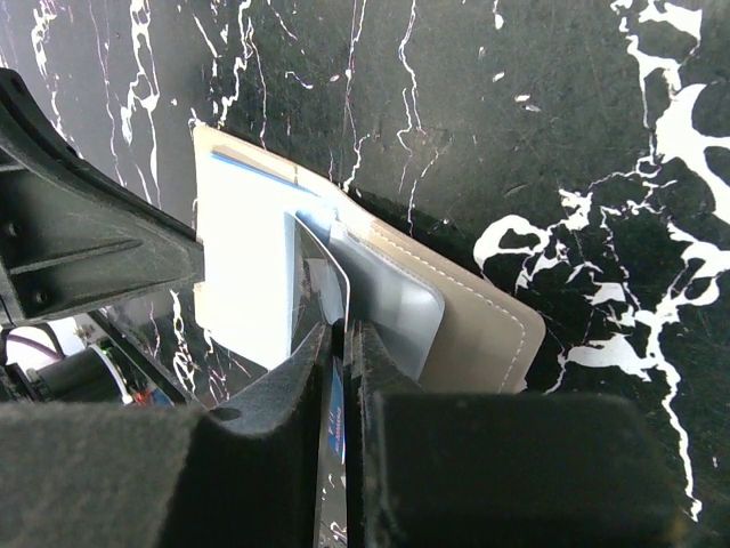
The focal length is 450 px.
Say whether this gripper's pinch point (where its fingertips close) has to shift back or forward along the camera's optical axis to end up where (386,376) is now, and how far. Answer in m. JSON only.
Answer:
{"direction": "back", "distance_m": 0.056}

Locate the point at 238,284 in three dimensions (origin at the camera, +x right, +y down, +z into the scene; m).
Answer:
(-0.056, 0.003, 0.200)

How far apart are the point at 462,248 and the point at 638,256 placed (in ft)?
0.146

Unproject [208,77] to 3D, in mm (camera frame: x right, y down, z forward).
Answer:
(-63, -80, 177)

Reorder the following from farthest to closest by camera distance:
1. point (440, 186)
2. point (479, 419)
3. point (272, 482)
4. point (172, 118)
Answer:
1. point (172, 118)
2. point (440, 186)
3. point (272, 482)
4. point (479, 419)

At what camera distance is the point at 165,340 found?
32.0 centimetres

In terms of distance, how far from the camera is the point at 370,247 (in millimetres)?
145

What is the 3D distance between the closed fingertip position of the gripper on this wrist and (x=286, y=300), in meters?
0.041

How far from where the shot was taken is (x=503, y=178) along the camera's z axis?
0.373ft

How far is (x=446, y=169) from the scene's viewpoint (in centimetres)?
12.3

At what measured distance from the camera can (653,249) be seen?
0.319 ft

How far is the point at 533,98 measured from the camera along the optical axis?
102 mm

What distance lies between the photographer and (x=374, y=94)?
0.425 feet

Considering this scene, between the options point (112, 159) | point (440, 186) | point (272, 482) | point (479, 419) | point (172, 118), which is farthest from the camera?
point (112, 159)

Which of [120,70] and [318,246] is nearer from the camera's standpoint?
[318,246]

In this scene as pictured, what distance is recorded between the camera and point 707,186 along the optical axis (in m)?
0.087

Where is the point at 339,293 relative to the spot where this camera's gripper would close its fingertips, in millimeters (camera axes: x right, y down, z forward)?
(-1, -11, 7)

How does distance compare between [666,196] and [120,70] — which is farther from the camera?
[120,70]

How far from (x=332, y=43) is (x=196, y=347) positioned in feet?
0.704

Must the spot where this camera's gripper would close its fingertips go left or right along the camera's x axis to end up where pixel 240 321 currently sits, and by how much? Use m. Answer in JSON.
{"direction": "left", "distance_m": 0.051}

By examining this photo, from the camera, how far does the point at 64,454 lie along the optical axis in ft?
0.100

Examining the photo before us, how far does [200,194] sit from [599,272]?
15.8 centimetres

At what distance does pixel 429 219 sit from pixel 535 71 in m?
0.048

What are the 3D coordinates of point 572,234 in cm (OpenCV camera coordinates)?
(5.0, -1.1, 10.8)

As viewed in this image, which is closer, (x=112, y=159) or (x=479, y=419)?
(x=479, y=419)

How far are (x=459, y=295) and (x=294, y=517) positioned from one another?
0.081 m

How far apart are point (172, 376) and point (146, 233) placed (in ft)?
0.593
